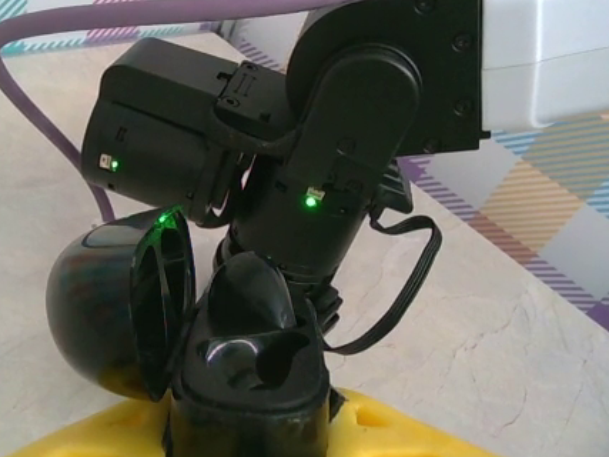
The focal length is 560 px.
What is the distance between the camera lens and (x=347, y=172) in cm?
20.5

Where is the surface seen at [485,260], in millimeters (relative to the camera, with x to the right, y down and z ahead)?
(201, 36, 652)

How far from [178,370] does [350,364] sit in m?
0.395

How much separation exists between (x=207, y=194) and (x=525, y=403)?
393mm

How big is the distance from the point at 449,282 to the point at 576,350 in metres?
0.144

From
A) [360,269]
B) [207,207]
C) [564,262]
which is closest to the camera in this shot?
[207,207]

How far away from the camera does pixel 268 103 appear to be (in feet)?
0.747

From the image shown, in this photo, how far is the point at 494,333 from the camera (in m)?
0.559

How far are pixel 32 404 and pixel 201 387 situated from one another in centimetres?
30.7

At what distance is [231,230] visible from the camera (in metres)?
0.266

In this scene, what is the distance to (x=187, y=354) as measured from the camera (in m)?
0.072

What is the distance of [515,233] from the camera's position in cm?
74.7

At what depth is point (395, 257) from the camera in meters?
0.584

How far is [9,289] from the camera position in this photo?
1.204 ft

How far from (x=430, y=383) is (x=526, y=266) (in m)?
0.342

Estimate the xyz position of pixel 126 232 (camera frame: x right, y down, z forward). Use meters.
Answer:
(-0.024, 0.001, 0.075)

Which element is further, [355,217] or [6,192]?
[6,192]

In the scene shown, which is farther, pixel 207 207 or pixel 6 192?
pixel 6 192

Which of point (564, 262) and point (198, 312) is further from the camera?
point (564, 262)

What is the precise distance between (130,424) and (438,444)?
0.130 feet

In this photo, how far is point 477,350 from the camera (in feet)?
1.738

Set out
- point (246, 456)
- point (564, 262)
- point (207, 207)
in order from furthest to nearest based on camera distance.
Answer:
point (564, 262) → point (207, 207) → point (246, 456)

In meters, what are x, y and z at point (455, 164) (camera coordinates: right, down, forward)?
(0.197, -0.084, 0.761)
